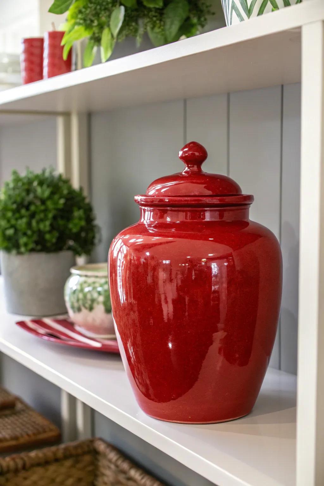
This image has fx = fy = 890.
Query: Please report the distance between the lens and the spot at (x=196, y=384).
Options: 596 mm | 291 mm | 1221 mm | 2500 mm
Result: 1221 mm
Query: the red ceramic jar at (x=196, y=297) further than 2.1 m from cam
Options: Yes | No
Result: No
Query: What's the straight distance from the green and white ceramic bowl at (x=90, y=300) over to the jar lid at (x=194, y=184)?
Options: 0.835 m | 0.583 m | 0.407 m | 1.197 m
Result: 0.407 m
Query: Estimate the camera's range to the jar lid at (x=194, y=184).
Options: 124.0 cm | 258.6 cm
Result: 124.0 cm
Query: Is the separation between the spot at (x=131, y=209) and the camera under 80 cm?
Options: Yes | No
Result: No
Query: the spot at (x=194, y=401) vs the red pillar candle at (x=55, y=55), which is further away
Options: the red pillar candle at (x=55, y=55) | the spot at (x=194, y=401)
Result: the red pillar candle at (x=55, y=55)
